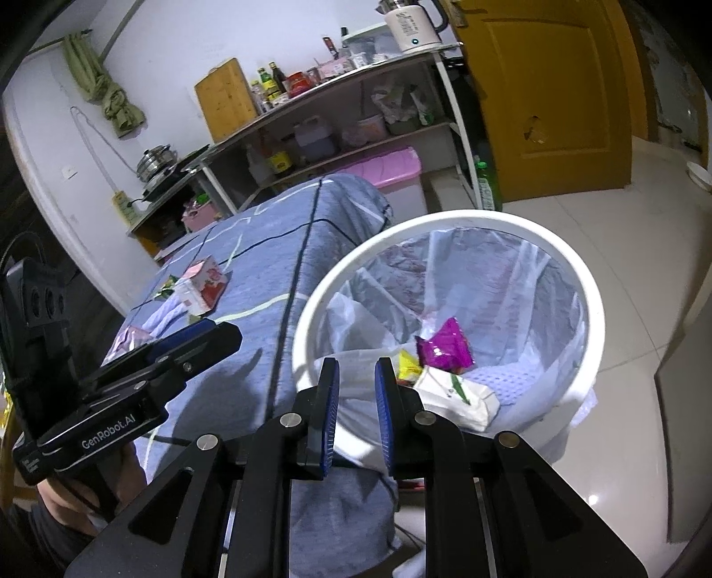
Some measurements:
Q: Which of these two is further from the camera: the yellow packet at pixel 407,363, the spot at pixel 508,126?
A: the spot at pixel 508,126
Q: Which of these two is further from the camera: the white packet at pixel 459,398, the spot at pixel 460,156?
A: the spot at pixel 460,156
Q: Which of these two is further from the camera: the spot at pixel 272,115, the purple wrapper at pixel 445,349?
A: the spot at pixel 272,115
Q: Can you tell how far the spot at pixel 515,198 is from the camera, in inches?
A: 39 inches
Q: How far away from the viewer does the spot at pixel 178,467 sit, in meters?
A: 0.05 meters
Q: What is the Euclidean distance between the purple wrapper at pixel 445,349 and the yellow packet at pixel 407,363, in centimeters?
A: 5 centimeters
